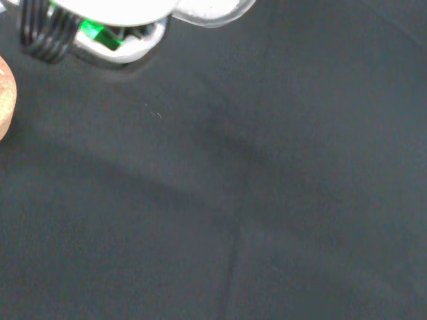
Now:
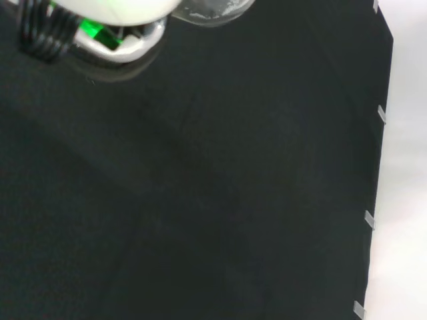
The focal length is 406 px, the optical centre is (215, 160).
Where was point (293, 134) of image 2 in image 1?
[380, 111]
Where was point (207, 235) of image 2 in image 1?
[314, 235]
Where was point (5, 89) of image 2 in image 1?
[81, 140]
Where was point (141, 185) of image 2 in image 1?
[228, 199]
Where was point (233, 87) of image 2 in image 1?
[297, 81]
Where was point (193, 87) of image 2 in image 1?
[255, 93]
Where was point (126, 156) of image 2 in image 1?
[206, 174]
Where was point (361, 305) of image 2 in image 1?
out of view
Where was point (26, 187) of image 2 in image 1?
[120, 223]
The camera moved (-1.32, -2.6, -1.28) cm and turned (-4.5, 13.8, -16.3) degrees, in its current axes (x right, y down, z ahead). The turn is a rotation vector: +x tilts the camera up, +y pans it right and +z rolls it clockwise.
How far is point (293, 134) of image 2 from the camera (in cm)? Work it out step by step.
In image 1: (380, 111)
Lens distortion: small
Corrected for the turn = (380, 111) rotated by (4.5, -13.8, 16.3) degrees = (287, 115)
Parallax in y = 115 - 134 = -19 px
Pixels from centre = 115 - 160 = -45 px
Depth = (focal length · move down - pixels from centre · move ahead) / parallax = (406 · (-2.6) - (-45) · (-1.28)) / (-19) = (-1055.6 - 57.6) / (-19) = -1113.2 / (-19) = 58.6 cm
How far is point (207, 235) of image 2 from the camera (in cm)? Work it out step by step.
In image 1: (314, 235)
Lens distortion: small
Corrected for the turn = (314, 235) rotated by (4.5, -13.8, 16.3) degrees = (195, 212)
Parallax in y = 212 - 235 = -23 px
Pixels from centre = 212 - 160 = 52 px
Depth = (focal length · move down - pixels from centre · move ahead) / parallax = (406 · (-2.6) - 52 · (-1.28)) / (-23) = (-1055.6 - (-66.56)) / (-23) = -989.04 / (-23) = 43.0 cm
